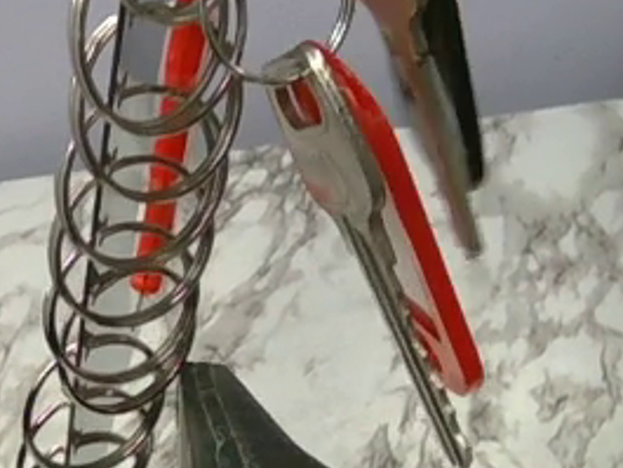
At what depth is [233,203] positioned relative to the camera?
0.77m

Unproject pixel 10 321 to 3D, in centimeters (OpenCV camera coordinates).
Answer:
(-21.9, 6.3, 71.7)

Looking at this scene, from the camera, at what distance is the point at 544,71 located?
802mm

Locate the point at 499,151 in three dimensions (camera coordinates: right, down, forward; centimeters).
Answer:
(12.4, -5.6, 73.2)

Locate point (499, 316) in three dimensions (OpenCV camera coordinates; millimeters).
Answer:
(103, 47, 604)

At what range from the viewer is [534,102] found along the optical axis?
0.82 metres

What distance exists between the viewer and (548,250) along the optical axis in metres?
0.64

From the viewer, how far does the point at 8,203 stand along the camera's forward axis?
0.85 m

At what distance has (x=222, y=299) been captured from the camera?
0.68 meters

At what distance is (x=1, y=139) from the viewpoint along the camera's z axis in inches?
36.15

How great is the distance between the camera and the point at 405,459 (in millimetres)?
536

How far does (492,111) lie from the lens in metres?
0.83
